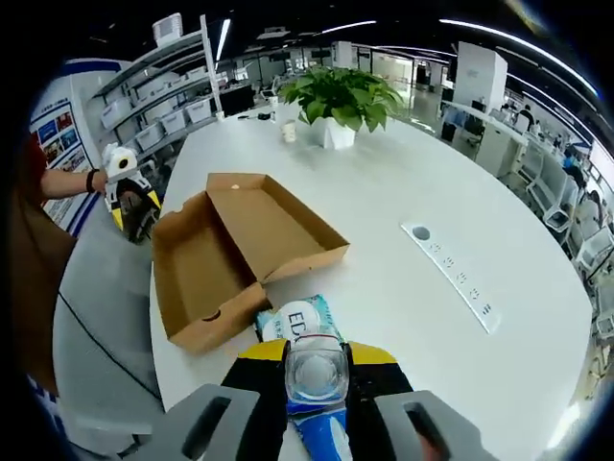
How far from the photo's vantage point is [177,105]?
10.425 ft

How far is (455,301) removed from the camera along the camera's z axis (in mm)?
290

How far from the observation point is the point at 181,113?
1438 mm

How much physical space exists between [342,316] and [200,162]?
2.673 ft

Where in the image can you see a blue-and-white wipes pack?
(305, 331)

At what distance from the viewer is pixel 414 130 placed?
2.686ft

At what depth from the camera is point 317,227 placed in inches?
14.64

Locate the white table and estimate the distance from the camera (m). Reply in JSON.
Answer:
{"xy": [432, 365], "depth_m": 0.230}

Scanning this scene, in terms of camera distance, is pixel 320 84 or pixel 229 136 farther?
pixel 229 136

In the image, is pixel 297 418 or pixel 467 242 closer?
pixel 297 418

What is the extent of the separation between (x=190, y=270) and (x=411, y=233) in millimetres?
463

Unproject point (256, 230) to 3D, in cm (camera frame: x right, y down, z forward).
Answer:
(-10.1, -2.8, 33.0)

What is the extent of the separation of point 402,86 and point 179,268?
250.38 inches

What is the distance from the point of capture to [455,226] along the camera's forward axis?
0.40 meters

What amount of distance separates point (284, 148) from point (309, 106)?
0.25 m

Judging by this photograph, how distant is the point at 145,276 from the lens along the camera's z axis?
0.35 metres

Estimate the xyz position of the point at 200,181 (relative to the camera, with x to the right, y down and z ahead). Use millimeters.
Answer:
(-406, -231, 593)

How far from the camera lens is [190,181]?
0.61 metres

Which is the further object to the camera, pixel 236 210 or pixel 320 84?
pixel 320 84
